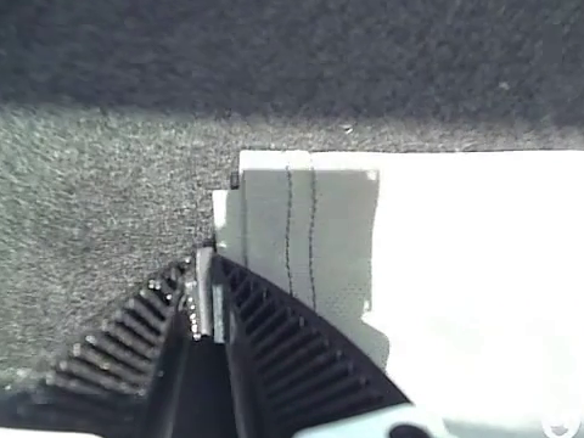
Between the spot at x=65, y=11 and the grey shirt at x=305, y=235, what's the distance?
A) 157 millimeters B) 85 millimeters
Answer: B
Estimate depth: the grey shirt at x=305, y=235.
A) 220 millimeters B) 145 millimeters
Answer: B
I'd like the distance from the camera to the spot at x=214, y=146.
A) 72 millimeters B) 149 millimeters
Answer: B
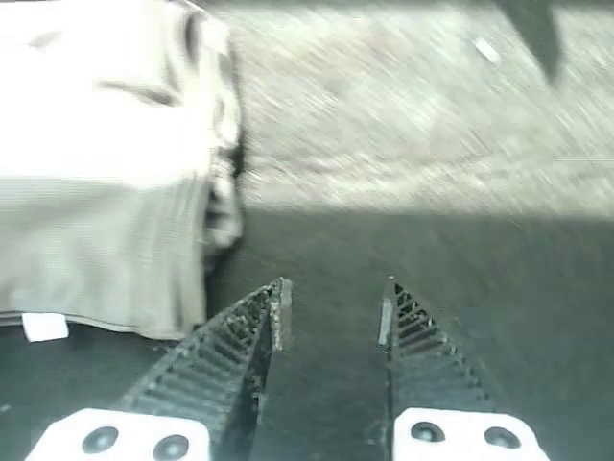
Between the spot at x=56, y=235 and the folded shirt at x=106, y=162, what's the distance?
A) 80 millimeters B) 44 millimeters C) 145 millimeters
Answer: B
Estimate depth: the folded shirt at x=106, y=162.
A) 206 millimeters B) 109 millimeters
Answer: A
I'd like the distance from the camera to the spot at x=588, y=303.
A) 111 millimeters B) 219 millimeters C) 56 millimeters D) 28 millimeters
Answer: B
